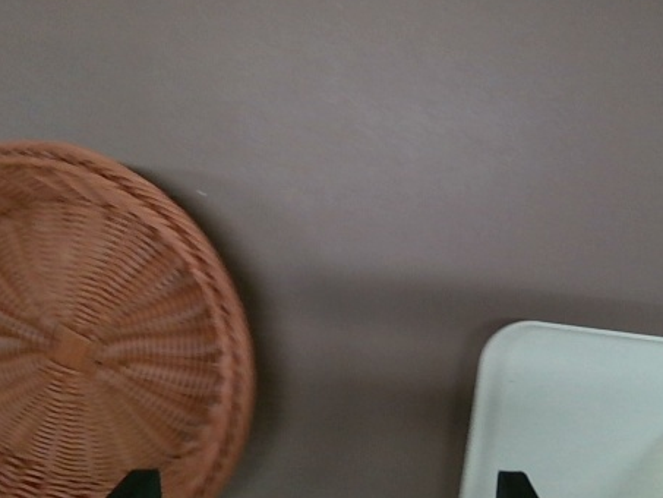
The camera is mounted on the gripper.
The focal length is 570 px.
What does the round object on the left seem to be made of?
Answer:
It seems to be made of woven wicker or a similar material.
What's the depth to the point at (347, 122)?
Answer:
about 0.399 m
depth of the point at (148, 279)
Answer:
about 0.416 m
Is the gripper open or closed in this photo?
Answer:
Open, with jaws apart
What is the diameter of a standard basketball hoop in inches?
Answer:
18 inches
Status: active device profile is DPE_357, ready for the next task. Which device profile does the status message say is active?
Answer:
The active device profile is DPE_357.
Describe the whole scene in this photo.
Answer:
Two items rest on a plain grey-brown surface, seen from above, and both are cut off by the photo's edges. A round woven basket is on the left, and a pale tray-like object with rounded corners is at the lower right. Two dark gripper tips show along the bottom edge.
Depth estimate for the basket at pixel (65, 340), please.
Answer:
about 0.433 m
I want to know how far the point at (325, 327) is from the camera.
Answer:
about 0.412 m
